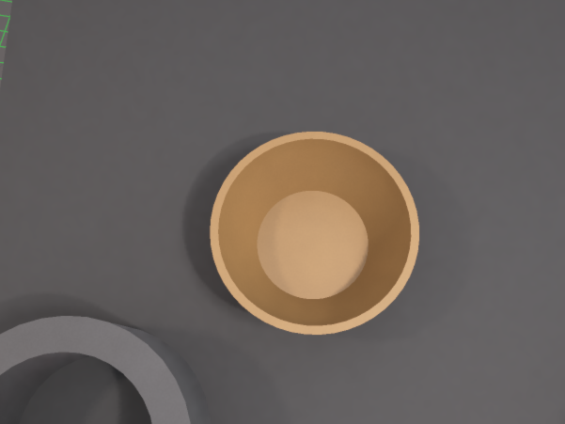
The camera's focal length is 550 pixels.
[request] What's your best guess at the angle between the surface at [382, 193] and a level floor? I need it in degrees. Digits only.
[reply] 64
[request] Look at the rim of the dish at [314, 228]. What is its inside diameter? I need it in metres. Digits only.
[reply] 0.09
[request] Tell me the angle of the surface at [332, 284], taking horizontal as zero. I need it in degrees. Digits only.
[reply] 0
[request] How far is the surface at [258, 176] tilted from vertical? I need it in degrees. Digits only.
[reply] 25
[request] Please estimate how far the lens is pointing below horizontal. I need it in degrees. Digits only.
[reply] 74
